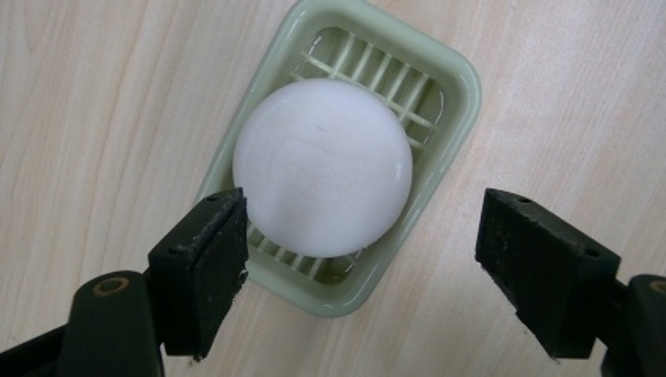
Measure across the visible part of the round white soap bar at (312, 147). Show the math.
Actual span ≈ 6.3 cm
Edge pixels: (283, 87), (363, 248)
Span in pixels = √((363 - 283)² + (248 - 87)²) = 180 px
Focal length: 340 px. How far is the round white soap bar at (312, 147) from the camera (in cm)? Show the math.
Depth = focal length · actual span / span in pixels = 340 · 6.3 / 180 = 11.9 cm
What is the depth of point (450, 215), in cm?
16.8
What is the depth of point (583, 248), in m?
0.067
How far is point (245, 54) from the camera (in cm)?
16.5
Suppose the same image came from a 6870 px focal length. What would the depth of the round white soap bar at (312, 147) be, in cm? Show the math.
Depth = focal length · actual span / span in pixels = 6870 · 6.3 / 180 = 240.4 cm
